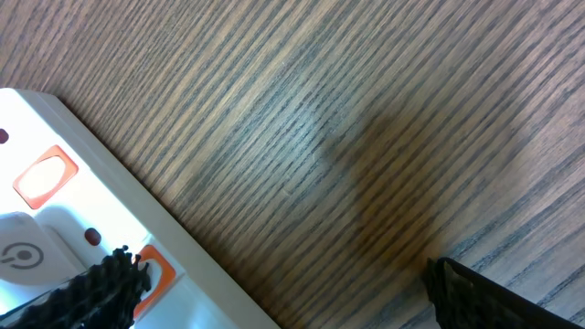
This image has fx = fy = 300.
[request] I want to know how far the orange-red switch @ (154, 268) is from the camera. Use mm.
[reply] 105 mm
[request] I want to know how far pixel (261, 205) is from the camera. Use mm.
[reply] 119 mm
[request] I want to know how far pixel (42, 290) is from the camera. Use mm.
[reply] 83 mm
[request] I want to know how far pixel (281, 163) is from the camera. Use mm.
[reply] 116 mm
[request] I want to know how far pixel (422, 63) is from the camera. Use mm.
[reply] 104 mm
